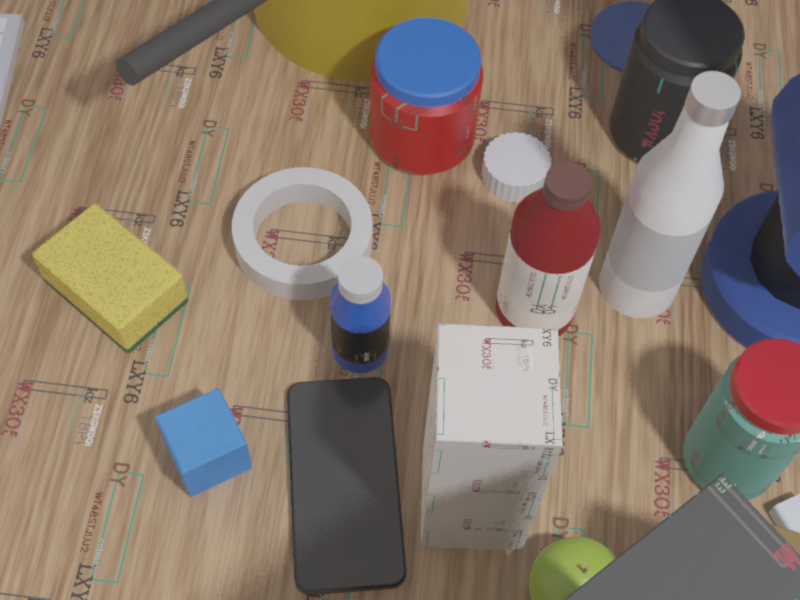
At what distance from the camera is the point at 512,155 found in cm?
93.7

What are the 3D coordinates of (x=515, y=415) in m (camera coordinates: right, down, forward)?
(0.064, 0.064, 0.643)

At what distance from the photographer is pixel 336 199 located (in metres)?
0.916

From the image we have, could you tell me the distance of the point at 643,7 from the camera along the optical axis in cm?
104.8

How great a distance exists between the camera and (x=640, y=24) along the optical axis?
89.5 centimetres

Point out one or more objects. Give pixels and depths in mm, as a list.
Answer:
- phone (344, 487): 806 mm
- sponge (111, 277): 848 mm

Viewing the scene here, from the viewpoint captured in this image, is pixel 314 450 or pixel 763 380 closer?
pixel 763 380

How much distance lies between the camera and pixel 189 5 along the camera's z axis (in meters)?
1.038

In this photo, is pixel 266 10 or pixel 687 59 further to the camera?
pixel 266 10

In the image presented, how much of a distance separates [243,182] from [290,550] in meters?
0.311

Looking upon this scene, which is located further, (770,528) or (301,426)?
(301,426)

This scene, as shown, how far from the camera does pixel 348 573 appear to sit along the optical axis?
2.544 feet

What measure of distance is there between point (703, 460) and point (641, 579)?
0.334 metres

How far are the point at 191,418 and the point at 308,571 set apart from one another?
0.425 ft

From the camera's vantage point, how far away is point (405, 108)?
0.881 metres

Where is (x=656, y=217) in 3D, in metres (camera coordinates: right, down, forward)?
(0.173, -0.056, 0.780)

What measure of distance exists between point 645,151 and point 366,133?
0.230m

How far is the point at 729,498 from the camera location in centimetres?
49.6
